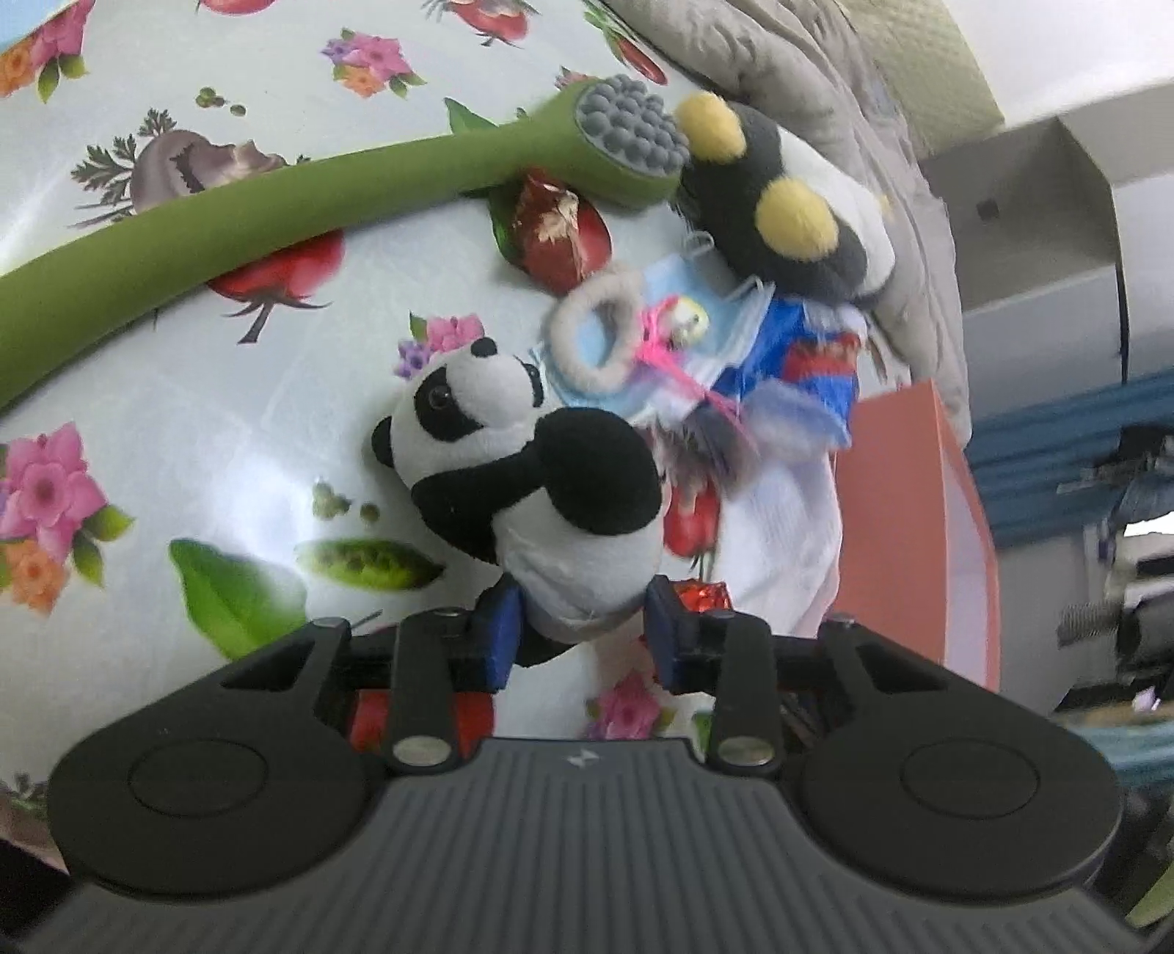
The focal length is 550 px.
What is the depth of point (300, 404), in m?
0.172
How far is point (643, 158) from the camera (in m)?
0.291
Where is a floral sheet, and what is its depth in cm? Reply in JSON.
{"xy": [197, 498], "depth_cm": 14.0}
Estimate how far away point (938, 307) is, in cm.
81.9
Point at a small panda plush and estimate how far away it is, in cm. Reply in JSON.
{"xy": [552, 498], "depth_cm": 14.1}
